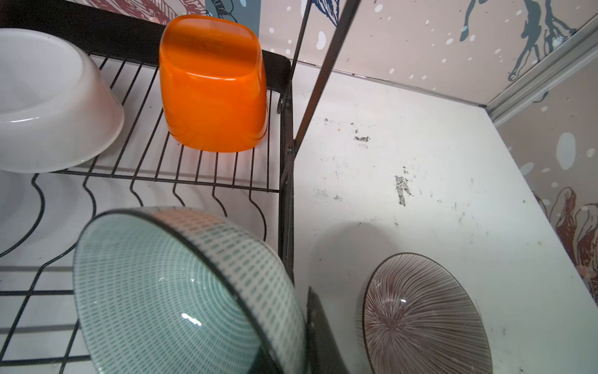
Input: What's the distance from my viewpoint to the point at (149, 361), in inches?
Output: It's about 4 in away.
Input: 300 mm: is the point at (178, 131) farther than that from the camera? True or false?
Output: False
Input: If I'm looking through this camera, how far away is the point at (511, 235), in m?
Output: Estimated at 0.32 m.
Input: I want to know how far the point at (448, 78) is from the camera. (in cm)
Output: Estimated at 45 cm.
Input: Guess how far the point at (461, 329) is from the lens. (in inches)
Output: That's 7 in.
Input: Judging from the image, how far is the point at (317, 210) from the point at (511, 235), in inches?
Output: Roughly 12 in in a straight line.
